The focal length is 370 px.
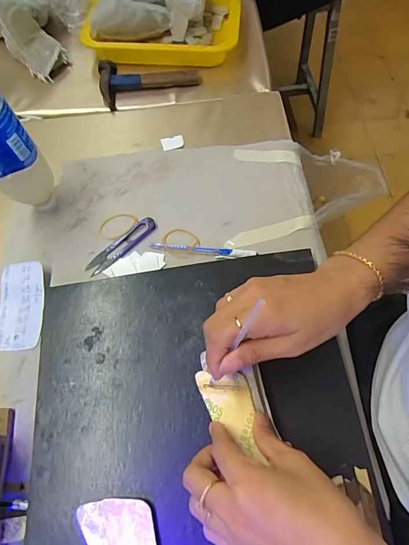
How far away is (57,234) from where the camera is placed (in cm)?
47.2

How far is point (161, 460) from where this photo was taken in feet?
1.088

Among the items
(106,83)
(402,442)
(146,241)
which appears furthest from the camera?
(106,83)

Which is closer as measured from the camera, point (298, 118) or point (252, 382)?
point (252, 382)

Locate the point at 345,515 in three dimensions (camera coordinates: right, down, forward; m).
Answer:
(0.085, 0.147, 0.222)

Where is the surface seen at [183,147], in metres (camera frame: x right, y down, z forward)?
(-0.029, -0.177, 0.523)

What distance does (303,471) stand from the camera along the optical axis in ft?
0.810

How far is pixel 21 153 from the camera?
0.382 m

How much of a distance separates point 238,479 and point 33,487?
0.211 metres

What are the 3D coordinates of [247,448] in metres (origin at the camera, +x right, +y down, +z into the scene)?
(0.036, 0.146, 0.304)

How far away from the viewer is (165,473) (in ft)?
1.072

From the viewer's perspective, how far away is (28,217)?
475 millimetres

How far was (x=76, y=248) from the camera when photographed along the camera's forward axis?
1.507 ft

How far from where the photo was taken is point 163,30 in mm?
624

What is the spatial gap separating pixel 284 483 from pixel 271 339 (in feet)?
0.309

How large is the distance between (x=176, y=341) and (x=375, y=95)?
65.37 inches

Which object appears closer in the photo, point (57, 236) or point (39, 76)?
point (57, 236)

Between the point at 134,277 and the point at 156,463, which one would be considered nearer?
the point at 156,463

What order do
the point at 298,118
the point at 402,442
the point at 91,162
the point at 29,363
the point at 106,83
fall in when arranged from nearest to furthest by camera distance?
the point at 402,442 < the point at 29,363 < the point at 91,162 < the point at 106,83 < the point at 298,118

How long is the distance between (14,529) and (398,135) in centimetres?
172.0

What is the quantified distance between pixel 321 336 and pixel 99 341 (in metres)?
0.226

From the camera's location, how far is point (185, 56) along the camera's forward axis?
58.7cm

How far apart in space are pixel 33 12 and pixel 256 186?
1.577ft
